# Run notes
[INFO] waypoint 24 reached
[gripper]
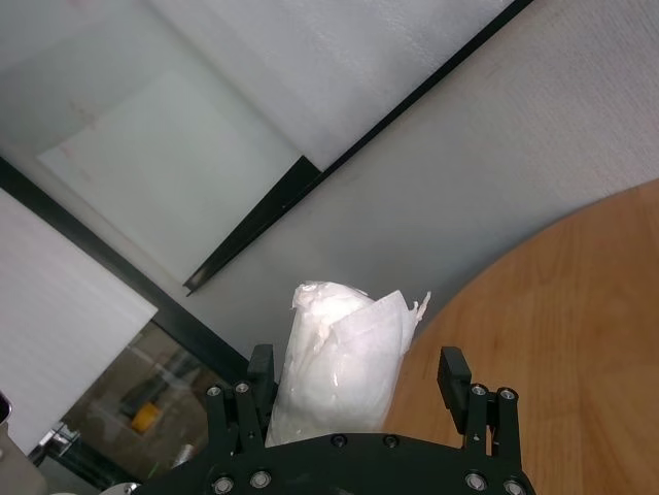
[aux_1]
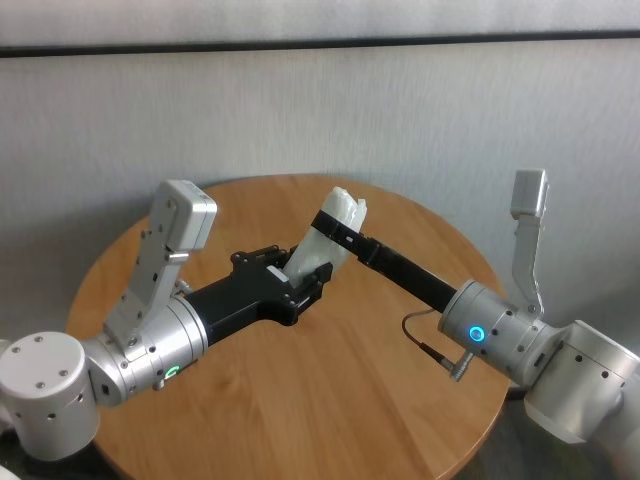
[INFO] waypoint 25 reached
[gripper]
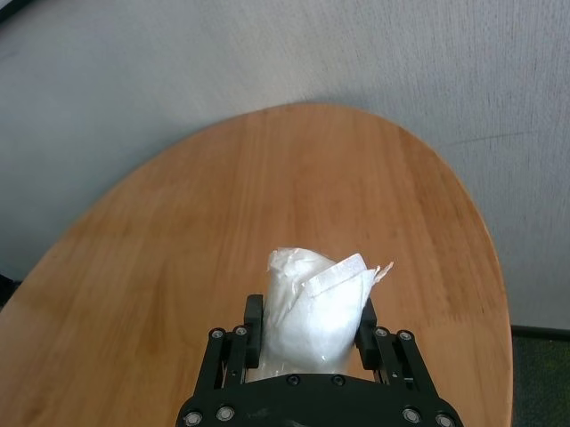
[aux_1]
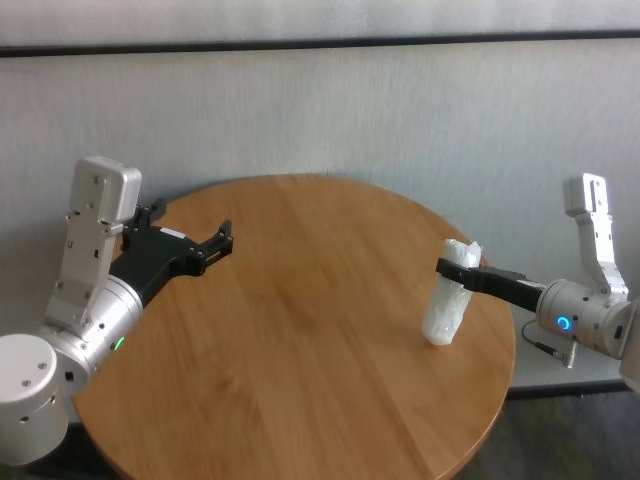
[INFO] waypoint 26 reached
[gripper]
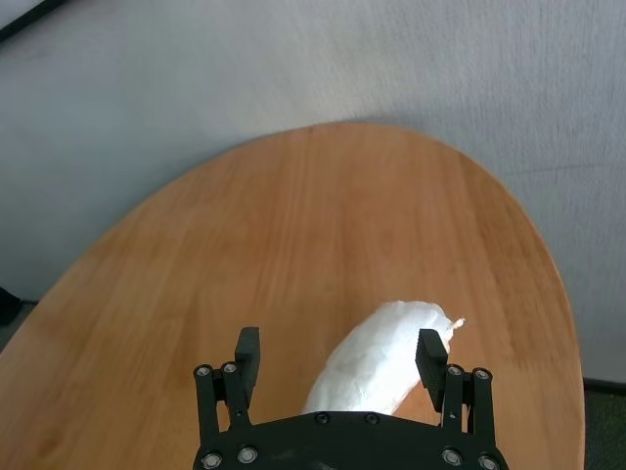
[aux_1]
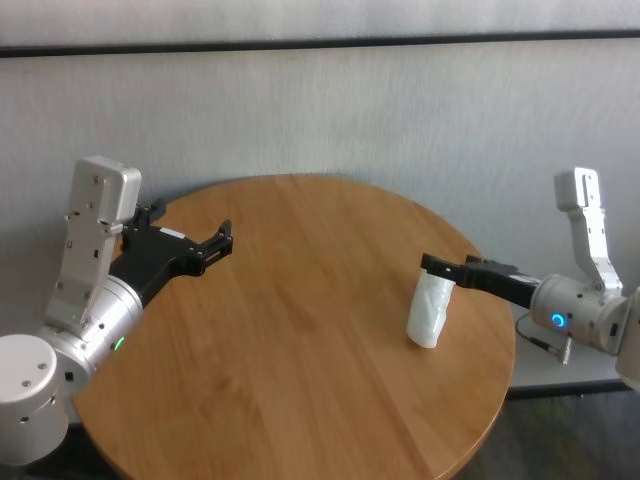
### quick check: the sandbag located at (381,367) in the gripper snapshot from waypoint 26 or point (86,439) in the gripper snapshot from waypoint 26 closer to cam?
the sandbag located at (381,367) in the gripper snapshot from waypoint 26

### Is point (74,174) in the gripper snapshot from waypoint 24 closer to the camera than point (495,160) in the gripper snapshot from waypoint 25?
no

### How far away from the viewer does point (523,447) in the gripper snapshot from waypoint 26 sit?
about 0.6 ft

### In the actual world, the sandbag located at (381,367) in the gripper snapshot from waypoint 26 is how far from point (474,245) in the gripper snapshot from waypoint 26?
about 0.4 ft

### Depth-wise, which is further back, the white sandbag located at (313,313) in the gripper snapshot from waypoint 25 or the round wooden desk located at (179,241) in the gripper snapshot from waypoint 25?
the round wooden desk

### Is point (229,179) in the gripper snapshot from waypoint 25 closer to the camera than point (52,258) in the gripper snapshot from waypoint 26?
yes

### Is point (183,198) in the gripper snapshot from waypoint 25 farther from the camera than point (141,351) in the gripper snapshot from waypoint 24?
no

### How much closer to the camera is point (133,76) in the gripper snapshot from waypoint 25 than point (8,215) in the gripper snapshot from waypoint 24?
4.6 ft

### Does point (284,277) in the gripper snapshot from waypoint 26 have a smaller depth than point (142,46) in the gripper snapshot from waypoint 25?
yes

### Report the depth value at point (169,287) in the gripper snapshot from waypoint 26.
about 1.3 ft

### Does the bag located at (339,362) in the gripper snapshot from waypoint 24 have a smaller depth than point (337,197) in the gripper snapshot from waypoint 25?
yes

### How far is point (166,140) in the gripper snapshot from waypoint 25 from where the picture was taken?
about 2.0 ft

